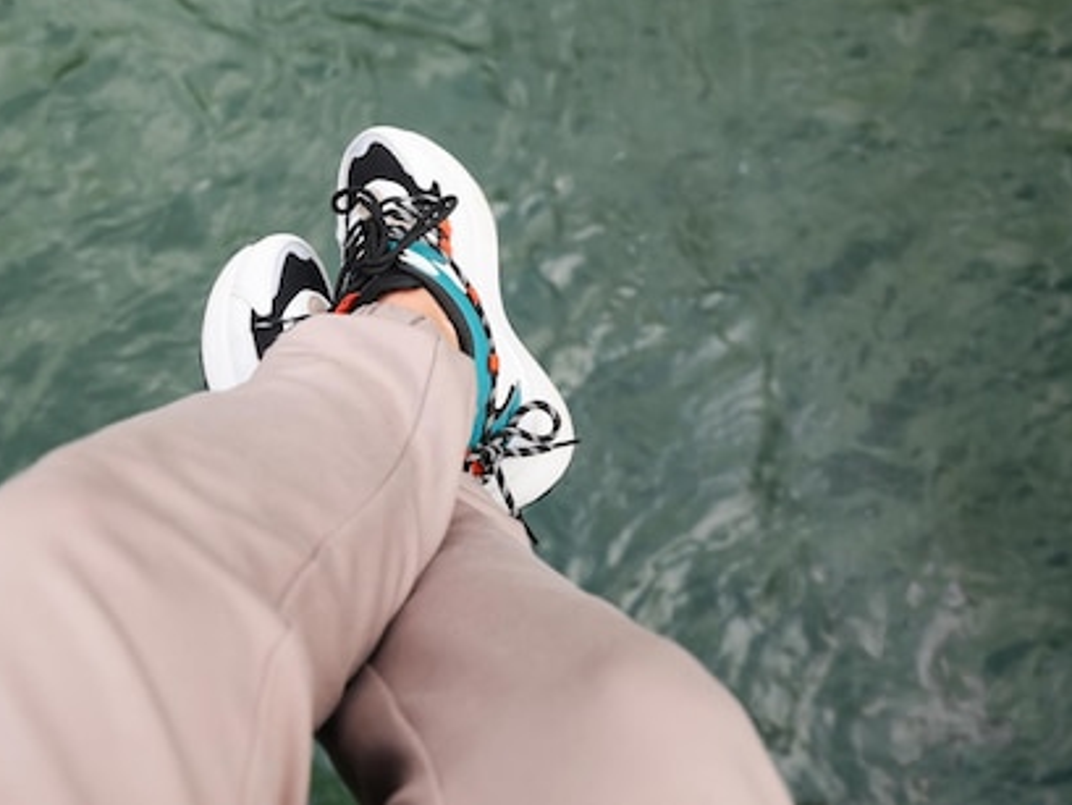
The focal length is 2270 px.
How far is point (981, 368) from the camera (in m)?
1.537
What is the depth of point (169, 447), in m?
1.070
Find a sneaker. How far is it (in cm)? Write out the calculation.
Pixel: (462, 274)
Endpoints: (365, 132), (549, 489)
Span in pixels = sqrt((549 - 365)^2 + (489 - 132)^2) = 402 px
Real span ≈ 26.0 cm
Depth = focal length * real span / span in pixels = 2270 * 26.0 / 402 = 146.8 cm
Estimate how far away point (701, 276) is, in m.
1.561
